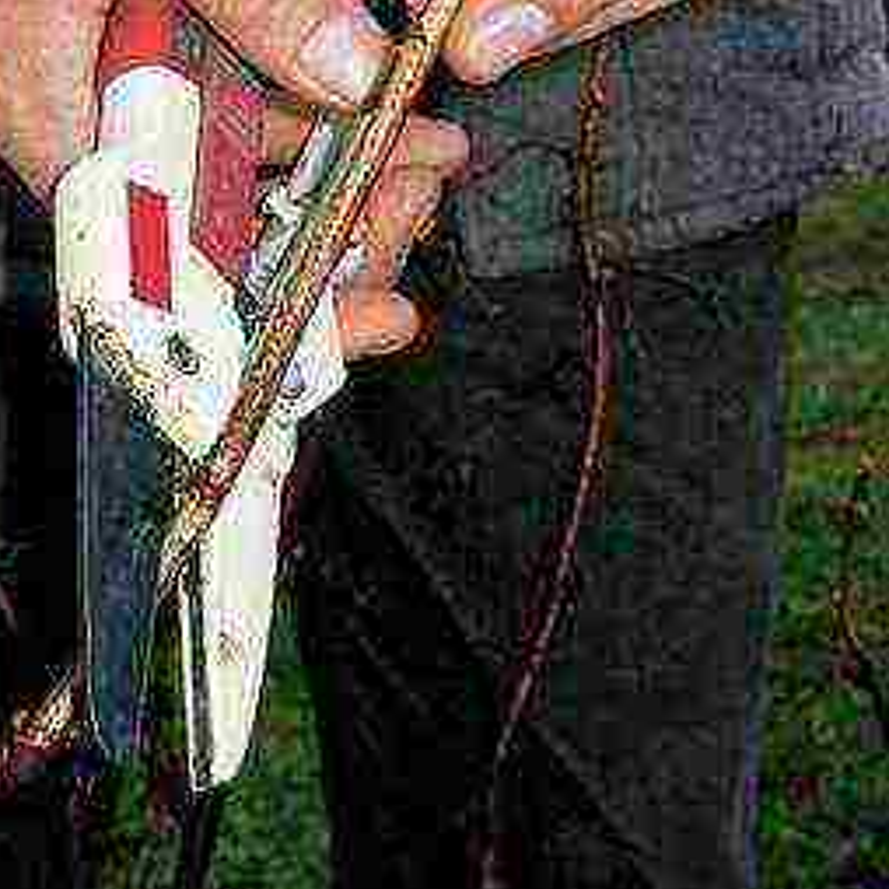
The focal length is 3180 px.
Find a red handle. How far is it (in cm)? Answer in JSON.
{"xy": [218, 113], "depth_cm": 59.9}
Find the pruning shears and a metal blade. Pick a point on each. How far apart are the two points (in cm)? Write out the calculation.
Pruning shears: pixel (176, 365), depth: about 57.6 cm
Metal blade: pixel (120, 551), depth: about 56.9 cm
Offset across the image: about 3.4 cm
Depth offset = 57.6 - 56.9 = 0.7 cm
Total distance = sqrt(offset across the image^2 + depth offset^2) = sqrt(3.4^2 + 0.7^2) = 3.5 cm
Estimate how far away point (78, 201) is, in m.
0.57
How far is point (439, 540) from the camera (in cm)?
79.5
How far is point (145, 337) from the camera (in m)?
0.57
